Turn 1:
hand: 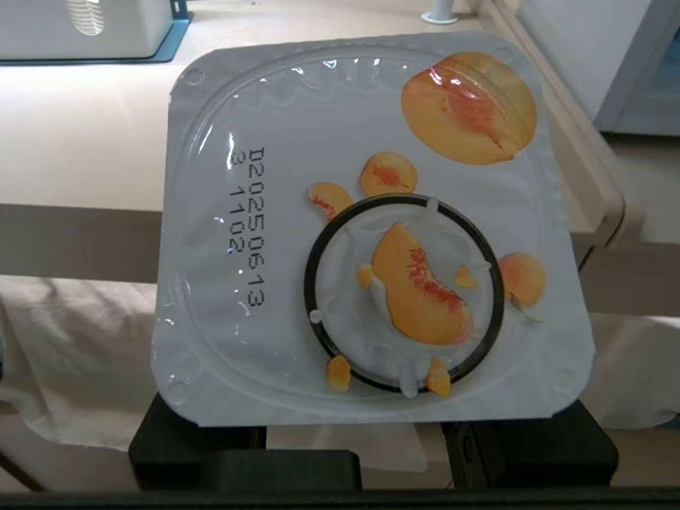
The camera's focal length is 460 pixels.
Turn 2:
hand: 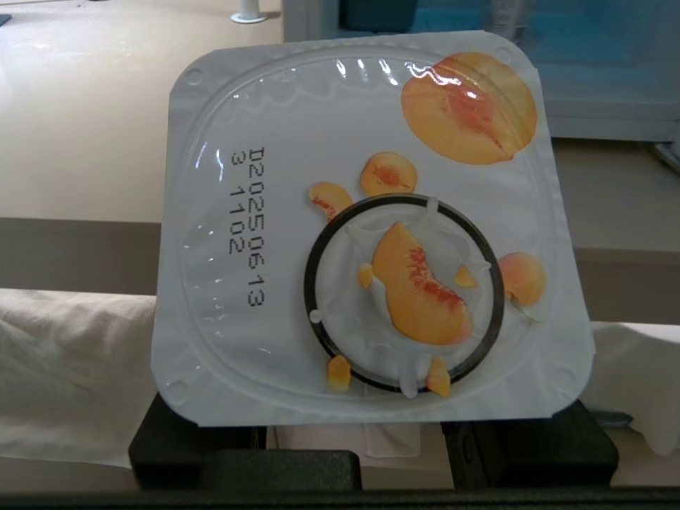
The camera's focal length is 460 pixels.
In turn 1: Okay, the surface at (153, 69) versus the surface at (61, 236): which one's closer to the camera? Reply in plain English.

The surface at (61, 236) is in front.

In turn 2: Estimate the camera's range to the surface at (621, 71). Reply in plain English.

Roughly 0.462 metres from the viewpoint.

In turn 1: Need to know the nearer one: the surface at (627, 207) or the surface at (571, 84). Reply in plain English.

I'd say the surface at (627, 207).

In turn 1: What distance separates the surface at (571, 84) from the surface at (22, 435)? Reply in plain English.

I get 0.973 metres.

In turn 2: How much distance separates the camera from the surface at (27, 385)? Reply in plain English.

The depth is 0.703 metres.

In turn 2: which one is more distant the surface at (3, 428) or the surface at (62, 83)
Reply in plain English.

The surface at (3, 428) is the more distant one.

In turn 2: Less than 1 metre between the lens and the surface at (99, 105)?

Yes.

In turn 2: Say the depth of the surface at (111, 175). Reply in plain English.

That's 0.402 metres.

